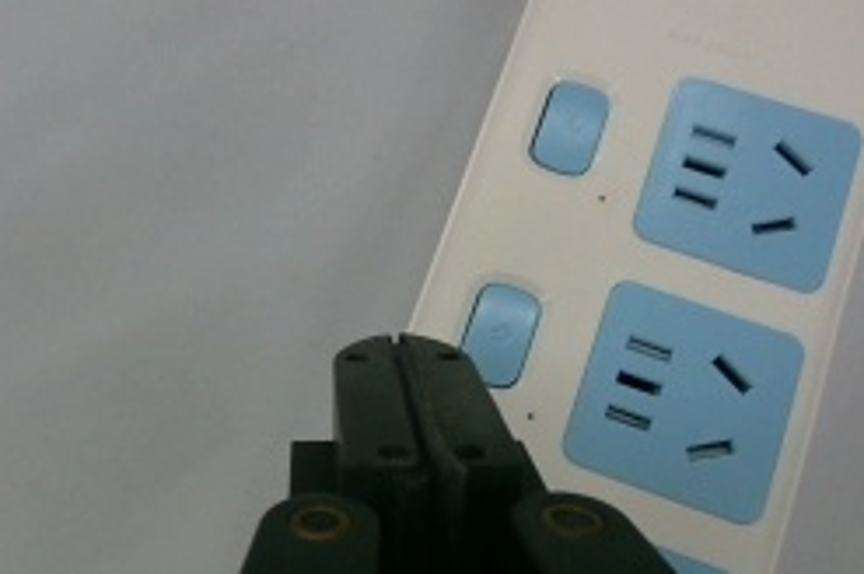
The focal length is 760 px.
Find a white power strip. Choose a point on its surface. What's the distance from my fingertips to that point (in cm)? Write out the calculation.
Where the fingertips would meet: at (404, 390), depth ≈ 11.2 cm
White power strip: at (638, 285), depth ≈ 13.3 cm
Forward = object depth - fingertip depth = 13.3 - 11.2 = 2.1 cm
Right of the fingertips ≈ 4.3 cm
Down from the fingertips ≈ -1.7 cm
Total distance = sqrt(forward^2 + right^2 + down^2) = sqrt(2.1^2 + 4.3^2 + (-1.7)^2) = 5.1 cm
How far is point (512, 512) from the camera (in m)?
0.07
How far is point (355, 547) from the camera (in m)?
0.07
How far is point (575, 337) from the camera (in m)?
0.13
